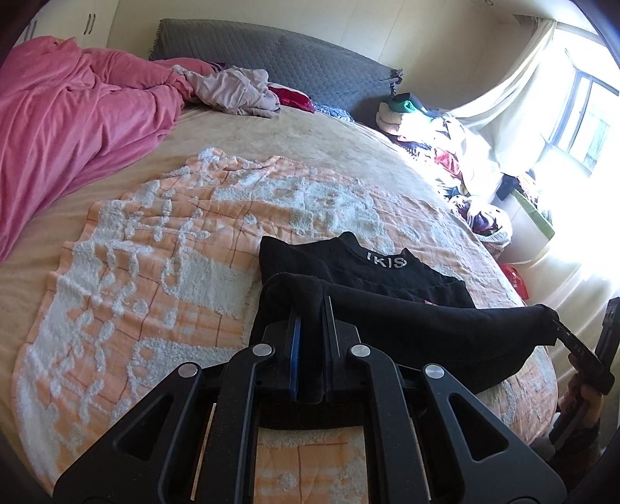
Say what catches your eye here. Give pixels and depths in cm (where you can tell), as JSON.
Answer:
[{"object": "crumpled pale garment", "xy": [233, 89], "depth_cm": 82.8}, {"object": "pink duvet", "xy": [70, 116]}]

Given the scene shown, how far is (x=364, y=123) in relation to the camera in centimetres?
184.3

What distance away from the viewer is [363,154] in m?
0.96

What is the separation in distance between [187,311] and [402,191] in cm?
74.8

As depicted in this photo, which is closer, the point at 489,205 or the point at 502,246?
the point at 502,246

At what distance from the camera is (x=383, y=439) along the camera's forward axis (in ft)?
0.13

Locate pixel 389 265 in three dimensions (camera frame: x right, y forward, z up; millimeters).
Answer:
(133, 380, -31)

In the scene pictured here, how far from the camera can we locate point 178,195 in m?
0.35

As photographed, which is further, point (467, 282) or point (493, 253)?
point (493, 253)

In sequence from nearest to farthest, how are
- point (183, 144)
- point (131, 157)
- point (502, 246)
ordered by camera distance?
point (131, 157)
point (183, 144)
point (502, 246)

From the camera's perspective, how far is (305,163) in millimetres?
653

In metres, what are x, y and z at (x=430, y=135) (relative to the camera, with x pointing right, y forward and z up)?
(0.926, 1.508, 0.850)

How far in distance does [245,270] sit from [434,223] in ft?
1.88

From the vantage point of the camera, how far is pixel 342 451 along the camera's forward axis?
0.16 m

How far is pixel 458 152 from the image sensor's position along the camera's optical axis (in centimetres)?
150.2

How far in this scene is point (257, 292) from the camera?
0.901 ft

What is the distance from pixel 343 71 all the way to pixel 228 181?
1818 mm

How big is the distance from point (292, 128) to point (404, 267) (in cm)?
79.7
